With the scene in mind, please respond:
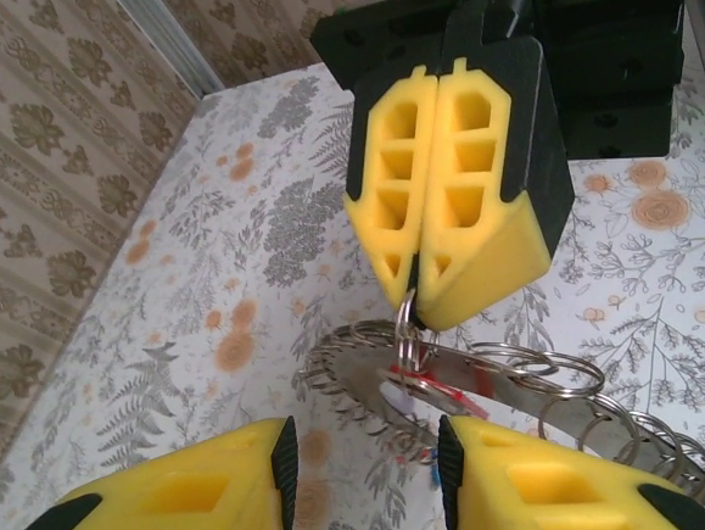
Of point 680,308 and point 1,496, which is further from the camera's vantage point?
point 1,496

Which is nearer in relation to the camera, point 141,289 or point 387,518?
point 387,518

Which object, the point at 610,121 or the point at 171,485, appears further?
the point at 610,121

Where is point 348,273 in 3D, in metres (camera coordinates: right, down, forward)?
(-0.003, 0.008, 0.472)

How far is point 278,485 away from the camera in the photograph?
0.078 meters

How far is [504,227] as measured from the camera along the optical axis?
0.109 m

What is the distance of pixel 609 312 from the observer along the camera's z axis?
1.136 feet

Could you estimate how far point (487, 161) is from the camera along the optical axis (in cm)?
11.7

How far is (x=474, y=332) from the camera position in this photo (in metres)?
0.382

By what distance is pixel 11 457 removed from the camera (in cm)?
52.7

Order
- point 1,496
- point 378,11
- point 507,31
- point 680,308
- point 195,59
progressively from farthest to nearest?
1. point 195,59
2. point 1,496
3. point 680,308
4. point 378,11
5. point 507,31

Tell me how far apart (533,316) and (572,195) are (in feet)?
0.803

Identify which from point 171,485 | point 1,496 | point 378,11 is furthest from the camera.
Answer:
point 1,496

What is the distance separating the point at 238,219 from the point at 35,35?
1.222ft

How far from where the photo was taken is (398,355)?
0.419ft

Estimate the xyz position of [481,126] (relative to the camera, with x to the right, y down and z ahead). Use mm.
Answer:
(34, -36, 123)

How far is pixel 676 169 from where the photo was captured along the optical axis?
0.386 metres

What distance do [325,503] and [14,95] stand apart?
2.026 feet

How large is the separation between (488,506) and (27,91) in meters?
0.752

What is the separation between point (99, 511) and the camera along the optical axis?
6.1cm

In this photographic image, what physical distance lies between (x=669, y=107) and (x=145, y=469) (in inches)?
6.14

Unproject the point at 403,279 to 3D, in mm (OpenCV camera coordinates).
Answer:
(13, 4, 121)

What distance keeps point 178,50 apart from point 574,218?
0.724 metres
